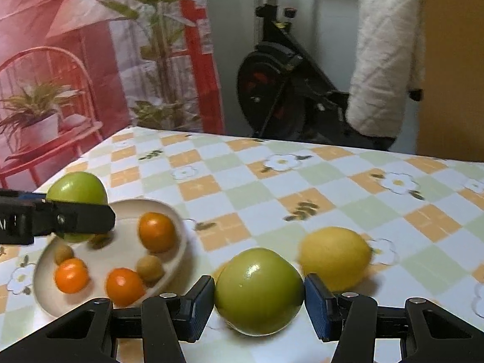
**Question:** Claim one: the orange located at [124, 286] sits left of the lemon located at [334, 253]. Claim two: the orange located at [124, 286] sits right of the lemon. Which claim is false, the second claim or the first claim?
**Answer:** the second claim

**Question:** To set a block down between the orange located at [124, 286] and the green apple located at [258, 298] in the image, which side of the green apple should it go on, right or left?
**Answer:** left

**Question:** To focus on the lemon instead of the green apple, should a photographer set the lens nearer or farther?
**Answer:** farther

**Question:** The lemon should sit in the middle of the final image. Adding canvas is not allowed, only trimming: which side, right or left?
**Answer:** left

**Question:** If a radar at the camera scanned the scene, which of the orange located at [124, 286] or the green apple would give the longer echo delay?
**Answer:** the orange

